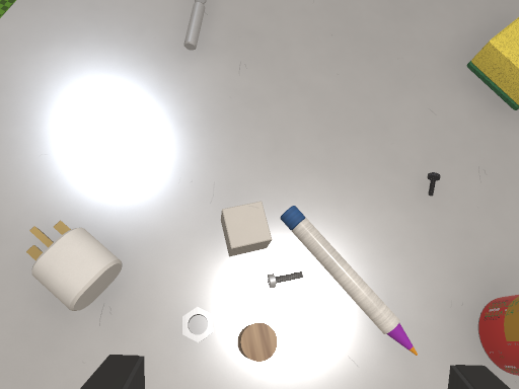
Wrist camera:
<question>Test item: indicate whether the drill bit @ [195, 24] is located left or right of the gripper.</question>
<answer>Left</answer>
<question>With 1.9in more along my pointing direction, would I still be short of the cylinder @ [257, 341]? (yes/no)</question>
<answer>Yes</answer>
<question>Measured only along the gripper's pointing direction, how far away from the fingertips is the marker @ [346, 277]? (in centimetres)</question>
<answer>15.0cm</answer>
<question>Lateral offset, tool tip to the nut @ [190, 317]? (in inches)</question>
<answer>Left by 2.2in</answer>
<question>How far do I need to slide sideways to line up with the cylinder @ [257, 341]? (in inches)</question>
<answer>Left by 0.5in</answer>
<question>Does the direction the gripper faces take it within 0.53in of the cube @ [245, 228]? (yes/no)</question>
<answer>No</answer>
